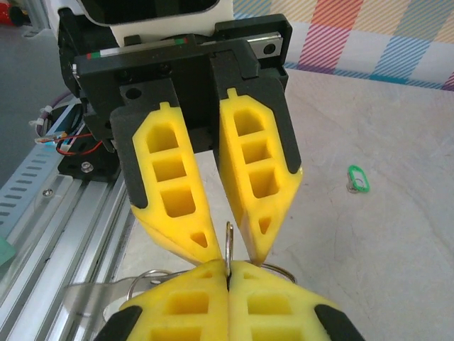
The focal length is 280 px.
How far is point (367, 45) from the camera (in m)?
0.59
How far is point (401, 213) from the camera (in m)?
0.35
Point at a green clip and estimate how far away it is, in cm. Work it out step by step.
Position in the image: (358, 184)
Endpoints: (348, 178), (367, 178)
Apparent size = 367 - 348 = 19 px
True size ~ 2.7 cm
Distance from the camera = focal length * true size / apparent size = 280 * 2.7 / 19 = 39.8 cm
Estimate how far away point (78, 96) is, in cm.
32.3
